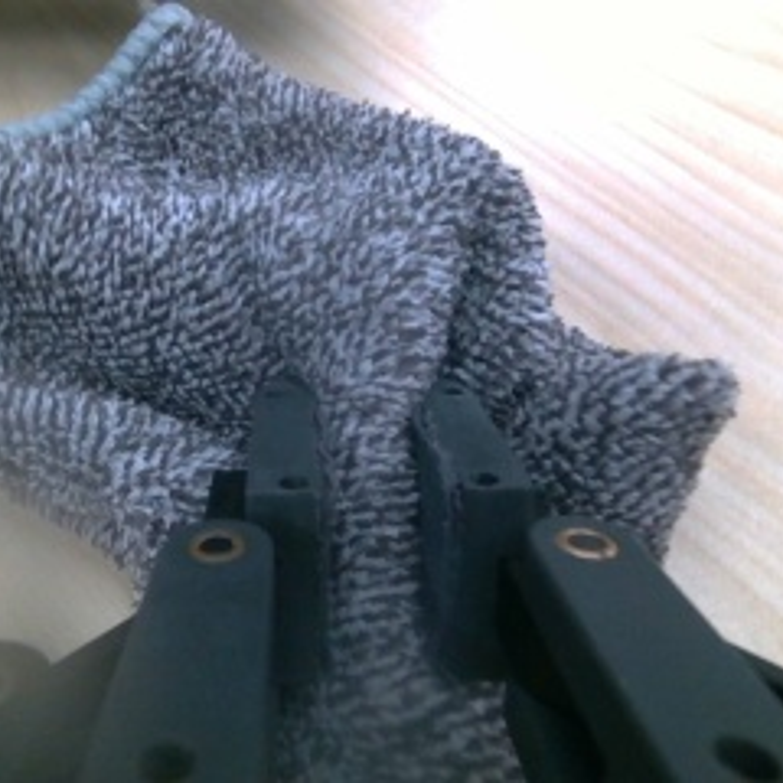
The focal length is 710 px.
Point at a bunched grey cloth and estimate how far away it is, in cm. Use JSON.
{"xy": [145, 308], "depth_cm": 10.2}
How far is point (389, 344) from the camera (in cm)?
9.5
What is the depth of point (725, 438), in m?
0.12
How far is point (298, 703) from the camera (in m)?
0.08
